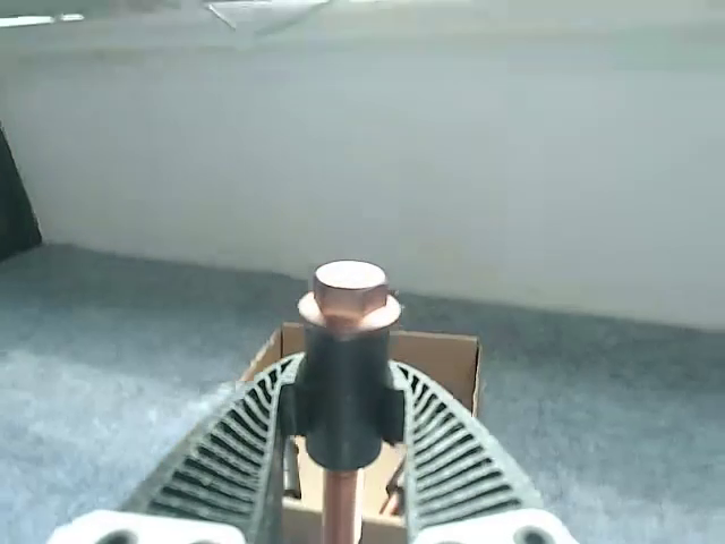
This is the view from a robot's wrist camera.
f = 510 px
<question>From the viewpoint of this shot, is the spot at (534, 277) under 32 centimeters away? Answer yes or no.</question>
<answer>No</answer>
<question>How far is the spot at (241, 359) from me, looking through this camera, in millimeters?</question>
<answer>~451 millimeters</answer>
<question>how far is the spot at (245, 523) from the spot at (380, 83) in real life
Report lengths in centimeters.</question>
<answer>~43.6 centimeters</answer>
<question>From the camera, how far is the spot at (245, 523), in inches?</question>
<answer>~3.0 inches</answer>
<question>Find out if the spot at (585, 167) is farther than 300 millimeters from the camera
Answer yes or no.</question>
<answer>Yes</answer>
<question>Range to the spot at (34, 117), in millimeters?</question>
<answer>~629 millimeters</answer>
